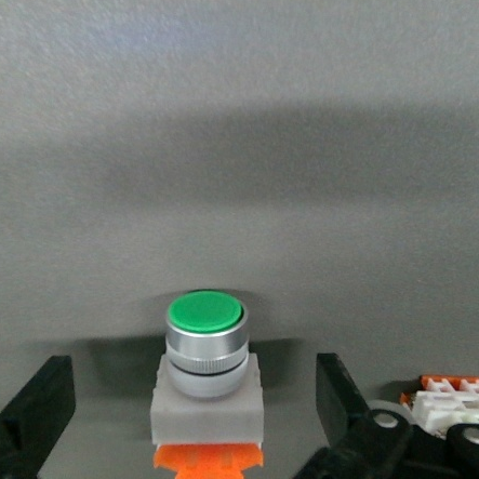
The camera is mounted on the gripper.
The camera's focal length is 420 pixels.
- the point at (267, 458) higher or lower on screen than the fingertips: lower
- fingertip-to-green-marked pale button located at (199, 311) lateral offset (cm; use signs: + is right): +0.3
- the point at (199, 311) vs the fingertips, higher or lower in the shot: higher
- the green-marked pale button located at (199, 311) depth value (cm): 14.0
